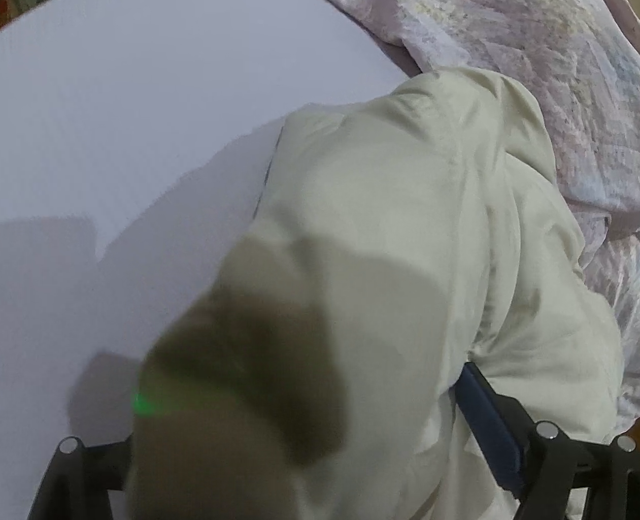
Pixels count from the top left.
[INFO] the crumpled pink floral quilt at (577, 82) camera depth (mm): 195
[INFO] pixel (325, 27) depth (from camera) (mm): 214
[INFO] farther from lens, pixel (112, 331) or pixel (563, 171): pixel (563, 171)
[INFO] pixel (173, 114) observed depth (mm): 119
